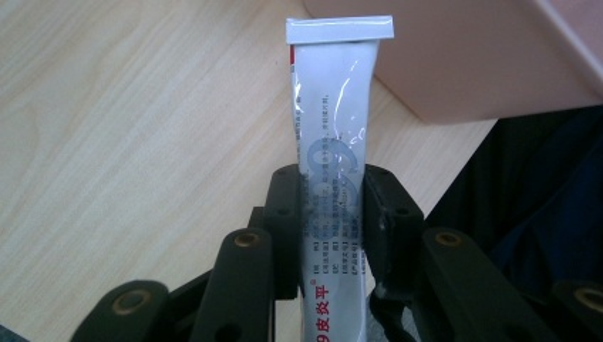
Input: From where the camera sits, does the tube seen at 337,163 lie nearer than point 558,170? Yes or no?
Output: Yes
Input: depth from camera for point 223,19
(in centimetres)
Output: About 20.4 centimetres
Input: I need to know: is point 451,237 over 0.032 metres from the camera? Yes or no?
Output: Yes
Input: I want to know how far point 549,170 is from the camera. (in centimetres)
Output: About 31.4 centimetres
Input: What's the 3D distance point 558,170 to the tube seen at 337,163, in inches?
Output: About 12.9 inches
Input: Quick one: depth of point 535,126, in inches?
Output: About 12.8 inches
